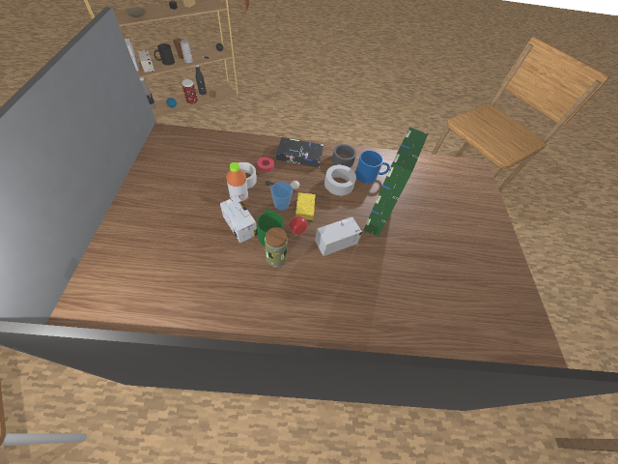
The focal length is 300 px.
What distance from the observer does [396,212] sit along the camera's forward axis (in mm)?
1134

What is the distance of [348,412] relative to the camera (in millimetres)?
1310

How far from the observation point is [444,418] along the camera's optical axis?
133.1 cm

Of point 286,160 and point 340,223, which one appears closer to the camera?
point 340,223

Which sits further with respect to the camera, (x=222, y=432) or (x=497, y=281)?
(x=222, y=432)

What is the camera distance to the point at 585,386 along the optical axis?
0.70 meters

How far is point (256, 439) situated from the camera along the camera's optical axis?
1.23 metres

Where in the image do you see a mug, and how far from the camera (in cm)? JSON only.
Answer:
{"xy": [368, 171], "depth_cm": 114.9}

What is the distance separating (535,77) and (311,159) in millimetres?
1427

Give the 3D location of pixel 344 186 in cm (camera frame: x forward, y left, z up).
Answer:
(111.8, -13.0, 16.9)

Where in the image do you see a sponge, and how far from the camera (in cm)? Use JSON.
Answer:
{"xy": [305, 206], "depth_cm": 106.2}

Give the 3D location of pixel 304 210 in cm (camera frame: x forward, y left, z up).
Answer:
(105.2, 1.5, 7.6)

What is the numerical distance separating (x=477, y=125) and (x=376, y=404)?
5.294 ft

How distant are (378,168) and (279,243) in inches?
20.64

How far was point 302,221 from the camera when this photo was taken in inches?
39.43

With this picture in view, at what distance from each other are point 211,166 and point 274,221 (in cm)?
37.7

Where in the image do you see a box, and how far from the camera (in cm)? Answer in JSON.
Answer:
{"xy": [396, 180], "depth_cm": 84.2}

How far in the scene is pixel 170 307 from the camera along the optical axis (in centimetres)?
86.3

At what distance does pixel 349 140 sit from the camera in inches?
90.73

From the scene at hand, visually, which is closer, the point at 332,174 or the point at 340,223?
the point at 340,223
